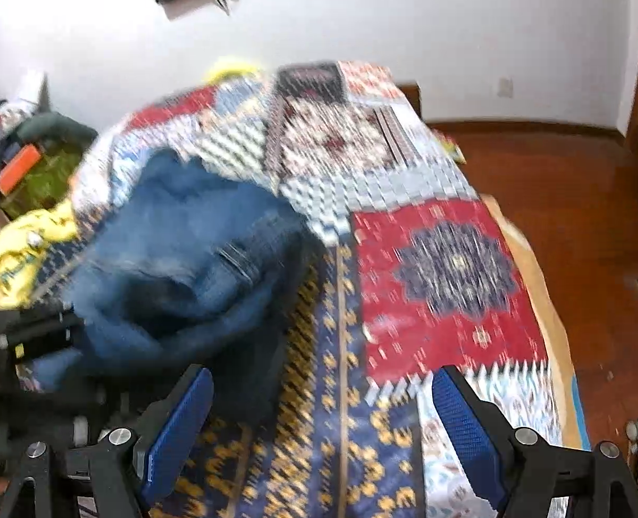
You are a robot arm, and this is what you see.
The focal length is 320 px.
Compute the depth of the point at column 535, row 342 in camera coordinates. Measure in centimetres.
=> About 21.4 centimetres.
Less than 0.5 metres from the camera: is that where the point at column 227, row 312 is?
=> yes
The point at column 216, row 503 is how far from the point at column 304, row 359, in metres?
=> That's roughly 0.133 metres.
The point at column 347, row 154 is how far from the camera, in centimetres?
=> 48.0 centimetres or so.
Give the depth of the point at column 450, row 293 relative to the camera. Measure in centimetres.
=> Its depth is about 25.0 centimetres.
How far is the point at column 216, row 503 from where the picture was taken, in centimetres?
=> The camera is 16.0 centimetres from the point at column 216, row 503.
